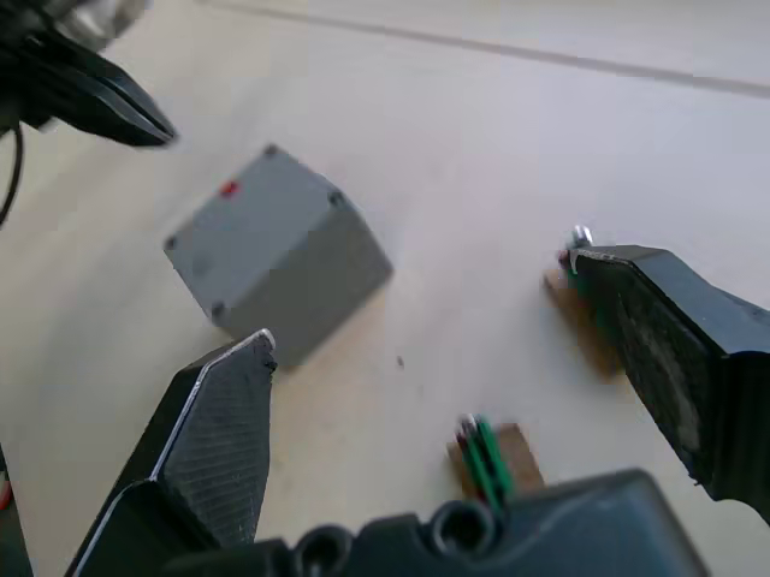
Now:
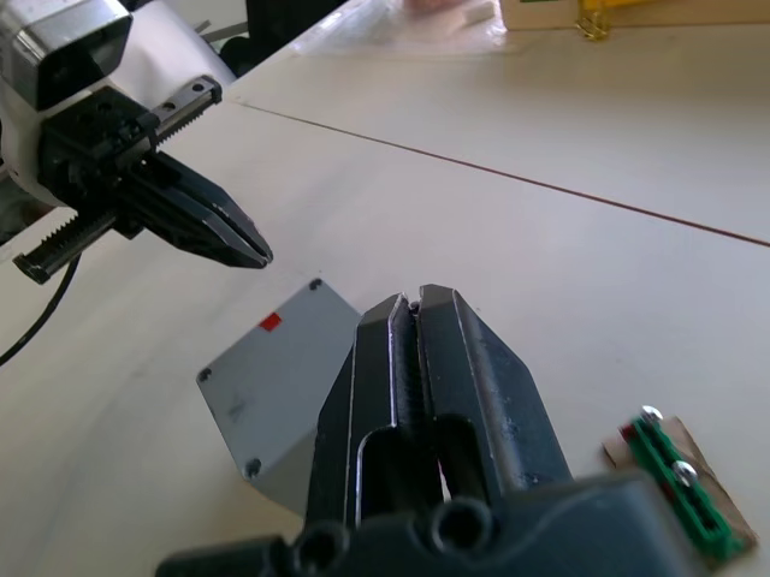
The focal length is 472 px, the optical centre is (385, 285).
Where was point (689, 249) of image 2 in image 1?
[713, 108]
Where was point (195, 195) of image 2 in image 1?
moved
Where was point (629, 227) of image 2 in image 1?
[653, 90]
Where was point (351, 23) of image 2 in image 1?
out of view
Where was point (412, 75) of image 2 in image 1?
out of view
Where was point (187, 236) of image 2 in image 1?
moved
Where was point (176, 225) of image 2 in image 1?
moved
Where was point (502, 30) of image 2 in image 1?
out of view
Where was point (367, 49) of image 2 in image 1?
out of view
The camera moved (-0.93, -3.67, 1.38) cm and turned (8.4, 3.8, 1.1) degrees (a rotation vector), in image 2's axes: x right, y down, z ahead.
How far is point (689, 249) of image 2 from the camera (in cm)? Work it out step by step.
Match in image 1: (713, 108)
Lens distortion: small
Without the rotation = (713, 108) rotated by (-8.4, -3.8, -1.1) degrees = (654, 183)
Disparity in y = 183 - 249 = -66 px
Pixels from centre = 183 - 285 = -102 px
Depth = (focal length × move down - pixels from centre × move ahead) / disparity = (472 × (-3.67) - (-102) × 1.38) / (-66) = (-1732.24 - (-140.76)) / (-66) = -1591.48 / (-66) = 24.1 cm
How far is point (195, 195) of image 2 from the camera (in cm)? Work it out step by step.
Match in image 1: it moved, so can't triangulate
Depth ≈ 21.3 cm
